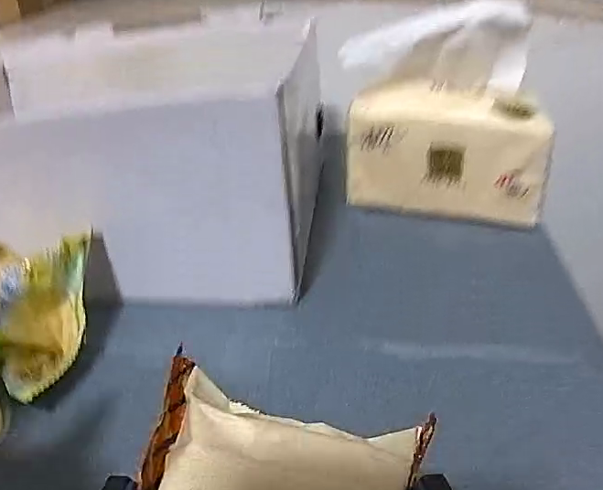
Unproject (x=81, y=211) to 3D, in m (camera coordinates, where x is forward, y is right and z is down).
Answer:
(0.279, -0.114, -0.020)

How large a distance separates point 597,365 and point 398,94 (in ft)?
0.685

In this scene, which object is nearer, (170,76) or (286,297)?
(286,297)

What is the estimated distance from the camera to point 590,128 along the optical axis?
1.611 feet

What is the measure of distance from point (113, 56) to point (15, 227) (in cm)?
20.7

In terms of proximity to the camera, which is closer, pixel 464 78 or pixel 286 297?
pixel 286 297

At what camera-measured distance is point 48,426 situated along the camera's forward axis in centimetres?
23.2

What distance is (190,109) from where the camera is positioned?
0.805 ft

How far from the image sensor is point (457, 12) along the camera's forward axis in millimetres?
331

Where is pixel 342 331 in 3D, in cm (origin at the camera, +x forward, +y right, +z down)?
(28.1, 2.1, 4.3)

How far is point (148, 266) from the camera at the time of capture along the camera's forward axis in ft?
0.970

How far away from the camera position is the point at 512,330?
278 mm

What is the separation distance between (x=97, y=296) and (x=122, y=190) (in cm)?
7.4

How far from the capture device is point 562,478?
0.199 m

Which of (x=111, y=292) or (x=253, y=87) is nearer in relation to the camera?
(x=111, y=292)

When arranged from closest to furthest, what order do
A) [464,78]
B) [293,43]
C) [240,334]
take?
[240,334] < [464,78] < [293,43]

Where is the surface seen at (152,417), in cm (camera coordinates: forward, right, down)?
(23.7, -6.7, 7.6)

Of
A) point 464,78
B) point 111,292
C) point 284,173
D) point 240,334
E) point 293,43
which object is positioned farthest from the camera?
point 293,43

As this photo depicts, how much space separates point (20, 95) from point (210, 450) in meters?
0.453

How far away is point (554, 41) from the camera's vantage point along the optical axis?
1.491ft

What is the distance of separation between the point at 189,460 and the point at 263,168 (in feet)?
0.549

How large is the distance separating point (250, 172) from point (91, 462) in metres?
0.148

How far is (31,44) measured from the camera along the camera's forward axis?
1.595 feet
